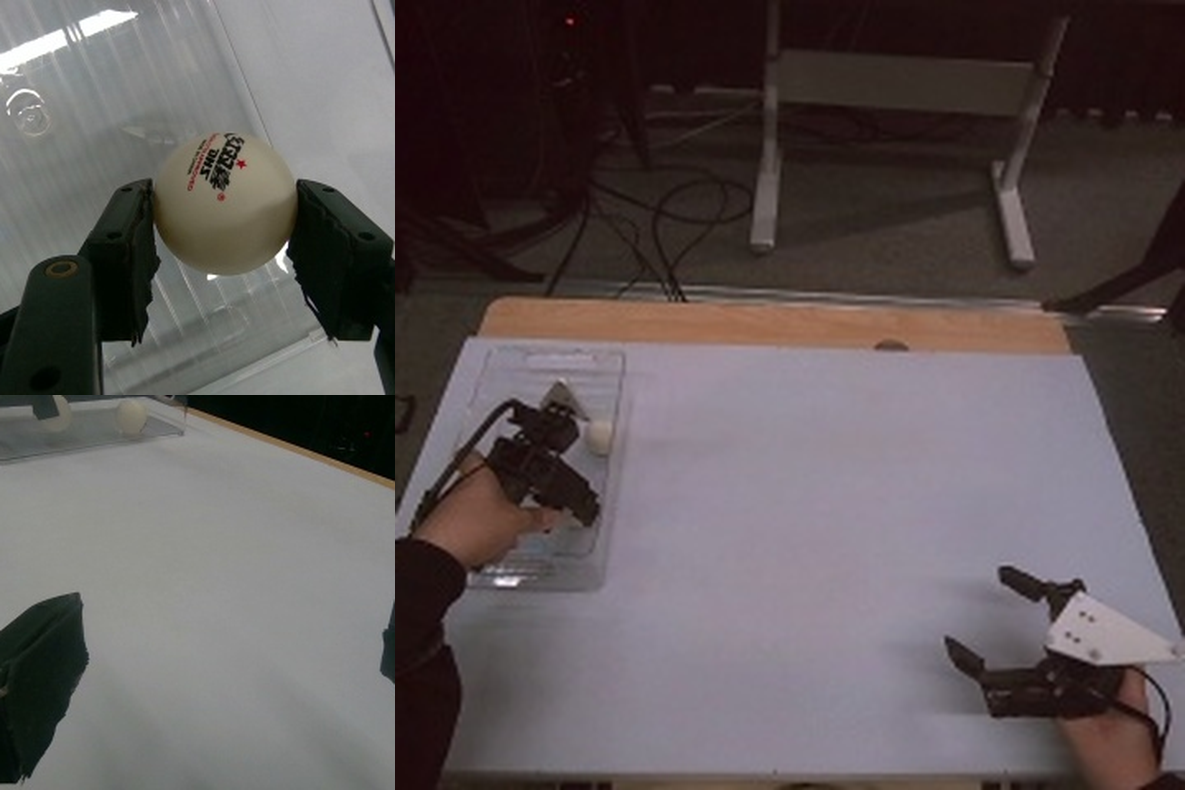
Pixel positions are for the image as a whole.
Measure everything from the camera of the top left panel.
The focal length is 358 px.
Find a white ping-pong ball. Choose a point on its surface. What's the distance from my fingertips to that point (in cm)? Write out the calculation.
Where the fingertips would meet: at (223, 218), depth ≈ 11.2 cm
White ping-pong ball: at (224, 203), depth ≈ 8.9 cm
Ahead = object depth − fingertip depth = 8.9 − 11.2 = -2.3 cm
Right of the fingertips ≈ -0.2 cm
Down from the fingertips ≈ -0.5 cm
Total distance = √(ahead² + right² + down²) = √((-2.3)² + (-0.2)² + (-0.5)²) = 2.4 cm
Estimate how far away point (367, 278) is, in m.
0.073
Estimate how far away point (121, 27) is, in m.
0.125
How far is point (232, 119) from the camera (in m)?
0.134
